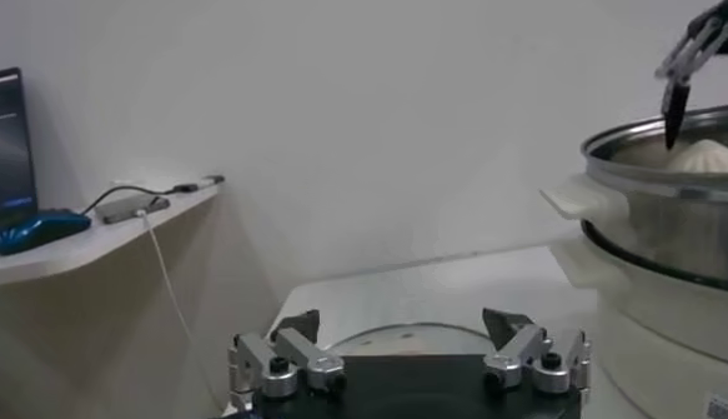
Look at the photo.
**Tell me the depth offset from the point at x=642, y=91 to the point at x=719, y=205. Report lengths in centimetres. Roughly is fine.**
-39

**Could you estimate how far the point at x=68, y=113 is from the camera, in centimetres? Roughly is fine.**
74

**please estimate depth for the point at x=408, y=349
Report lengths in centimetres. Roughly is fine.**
49

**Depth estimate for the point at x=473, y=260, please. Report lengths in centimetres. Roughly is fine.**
70

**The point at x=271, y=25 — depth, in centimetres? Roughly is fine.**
66

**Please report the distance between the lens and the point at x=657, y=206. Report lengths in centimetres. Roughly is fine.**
27

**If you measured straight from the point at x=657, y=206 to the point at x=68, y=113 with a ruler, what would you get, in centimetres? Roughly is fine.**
88

